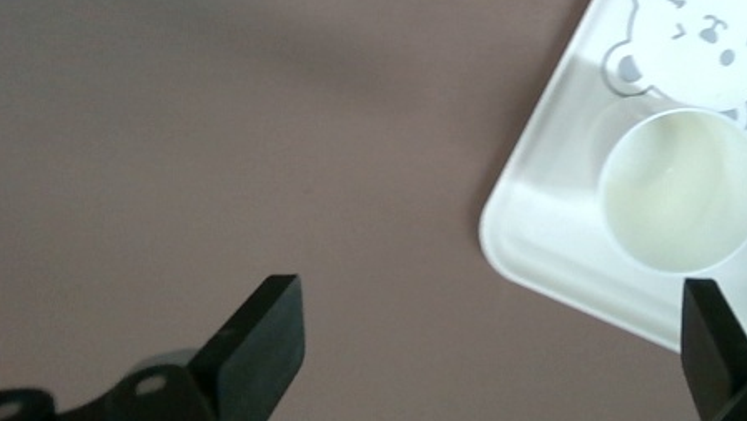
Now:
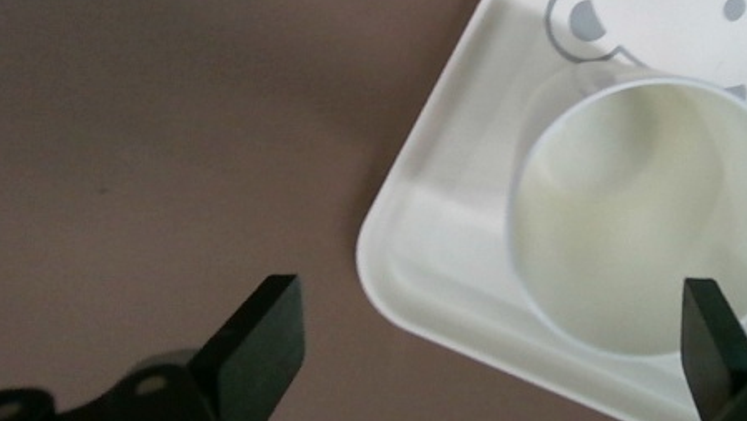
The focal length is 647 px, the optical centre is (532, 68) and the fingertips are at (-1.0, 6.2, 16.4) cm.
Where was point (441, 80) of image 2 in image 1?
[535, 112]
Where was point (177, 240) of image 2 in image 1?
[355, 224]
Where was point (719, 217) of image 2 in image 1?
[719, 198]
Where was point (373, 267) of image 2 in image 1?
[491, 237]
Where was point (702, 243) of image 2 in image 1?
[708, 216]
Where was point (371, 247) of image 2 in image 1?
[490, 224]
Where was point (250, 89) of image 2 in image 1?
[406, 120]
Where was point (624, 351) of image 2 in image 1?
[666, 273]
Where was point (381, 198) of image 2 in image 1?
[496, 191]
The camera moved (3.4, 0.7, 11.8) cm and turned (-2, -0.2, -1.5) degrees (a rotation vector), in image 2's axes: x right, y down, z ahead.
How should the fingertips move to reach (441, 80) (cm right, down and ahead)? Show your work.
Same point in image 1: (535, 112)
Lens distortion: small
Without the rotation = (535, 112) rotated by (2, 0.2, 1.5) degrees = (536, 89)
Parallax in x = 536 - 441 = 95 px
Pixels from centre = 536 - 532 = 4 px
Depth = (focal length × move right - pixels from centre × move ahead) / parallax = (647 × 3.4 - 4 × 11.8) / 95 = (2199.8 - 47.2) / 95 = 2152.6 / 95 = 22.7 cm
Right of the camera = (x - centre x) × depth / focal length = (441 - 532) × 22.7 / 647 = -3.2 cm
Down from the camera = (y - centre y) × depth / focal length = (80 - 68) × 22.7 / 647 = 0.4 cm
From the fingertips = (right, down, depth) - fingertips = (-3.2, 0.4, 22.7) - (-1.0, 6.2, 16.4) = (-2.2, -5.8, 6.3) cm
Would closing now pinch that exact spot? no
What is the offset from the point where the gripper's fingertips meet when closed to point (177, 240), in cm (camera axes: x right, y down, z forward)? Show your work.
Same point in image 1: (355, 224)
Lens distortion: small
Without the rotation = (355, 224) rotated by (2, 0.2, 1.5) degrees = (355, 196)
Parallax in x = 355 - 177 = 178 px
Pixels from centre = 355 - 532 = -177 px
Depth = (focal length × move right - pixels from centre × move ahead) / parallax = (647 × 3.4 - (-177) × 11.8) / 178 = (2199.8 - (-2088.6)) / 178 = 4288.4 / 178 = 24.1 cm
Right of the camera ≈ -13.4 cm
Down from the camera ≈ 6.5 cm
From the fingertips = (right, down, depth) - fingertips = (-13.4, 6.5, 24.1) - (-1.0, 6.2, 16.4) = (-12.4, 0.3, 7.7) cm
Would closing now pinch that exact spot? no
